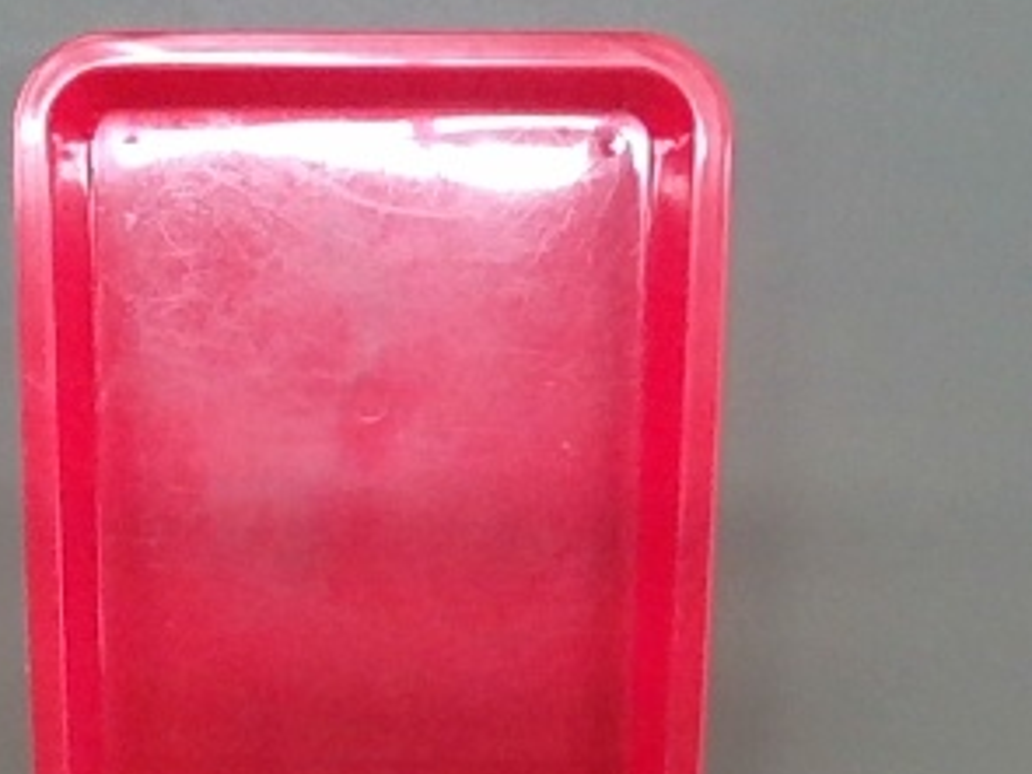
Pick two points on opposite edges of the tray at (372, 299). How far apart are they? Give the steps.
Actual span: about 26.2 cm
Opposite edges: (26, 464), (711, 464)
Apparent span = 711 - 26 = 685 px
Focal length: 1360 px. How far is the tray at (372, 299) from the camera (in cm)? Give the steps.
Depth = focal length * actual span / apparent span = 1360 * 26.2 / 685 = 52.0 cm
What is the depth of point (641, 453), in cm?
54.0
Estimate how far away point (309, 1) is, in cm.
51.7
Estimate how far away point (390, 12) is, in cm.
51.7
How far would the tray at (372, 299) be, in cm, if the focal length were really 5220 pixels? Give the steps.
Depth = focal length * actual span / apparent span = 5220 * 26.2 / 685 = 199.7 cm
